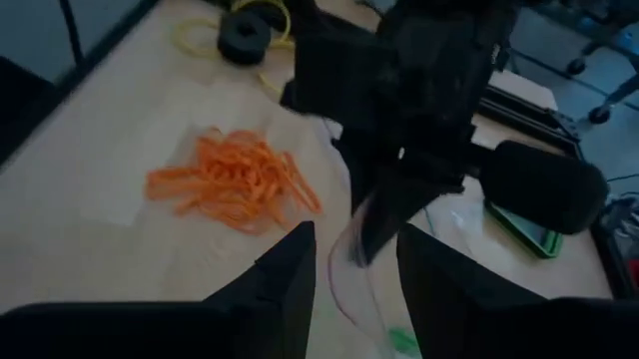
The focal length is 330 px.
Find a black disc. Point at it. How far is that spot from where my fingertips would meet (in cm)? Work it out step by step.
Where the fingertips would meet: at (353, 236), depth ≈ 10.9 cm
Black disc: at (245, 30), depth ≈ 42.8 cm
Forward = object depth − fingertip depth = 42.8 − 10.9 = 31.9 cm
Right of the fingertips ≈ -11.2 cm
Down from the fingertips ≈ -21.8 cm
Distance = √(forward² + right² + down²) = √(31.9² + (-11.2)² + (-21.8)²) = 40.2 cm
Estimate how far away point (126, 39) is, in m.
0.40
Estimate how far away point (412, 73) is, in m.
0.13
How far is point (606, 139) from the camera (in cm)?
230.6
